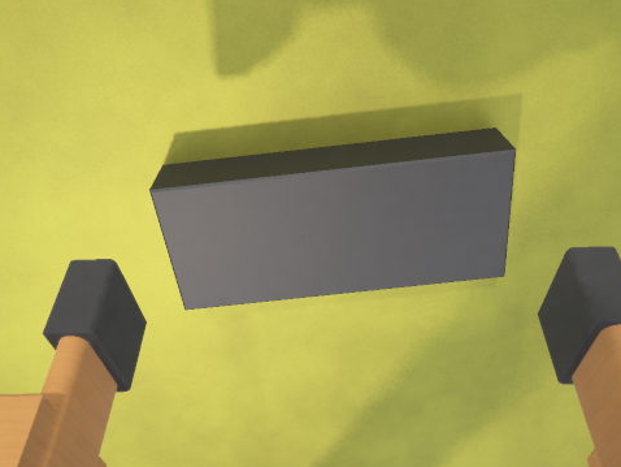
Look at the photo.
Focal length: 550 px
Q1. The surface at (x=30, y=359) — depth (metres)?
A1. About 0.25 m.

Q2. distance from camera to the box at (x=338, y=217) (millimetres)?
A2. It's 194 mm away.

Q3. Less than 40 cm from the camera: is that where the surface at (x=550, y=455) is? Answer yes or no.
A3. Yes

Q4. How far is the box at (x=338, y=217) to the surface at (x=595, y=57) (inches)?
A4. The distance is about 4 in.

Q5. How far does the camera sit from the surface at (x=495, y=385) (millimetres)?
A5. That's 269 mm.

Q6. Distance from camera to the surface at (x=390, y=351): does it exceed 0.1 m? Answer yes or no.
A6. Yes

